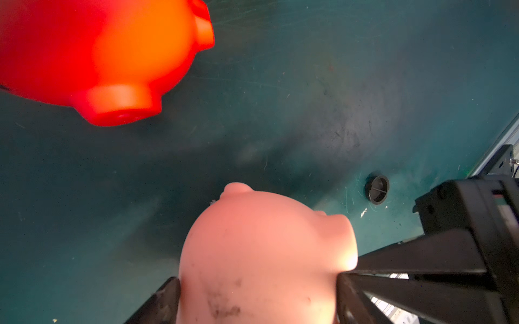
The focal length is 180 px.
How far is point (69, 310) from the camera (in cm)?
12.8
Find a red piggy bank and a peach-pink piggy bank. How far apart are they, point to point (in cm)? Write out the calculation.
Red piggy bank: at (98, 56), depth ≈ 6.0 cm
Peach-pink piggy bank: at (267, 252), depth ≈ 8.5 cm
Offset across the image ≈ 9.2 cm
Depth offset = 8.5 − 6.0 = 2.5 cm
Distance = √(offset across the image² + depth offset²) = √(9.2² + 2.5²) = 9.5 cm
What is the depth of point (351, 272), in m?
0.12
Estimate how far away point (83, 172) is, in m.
0.12
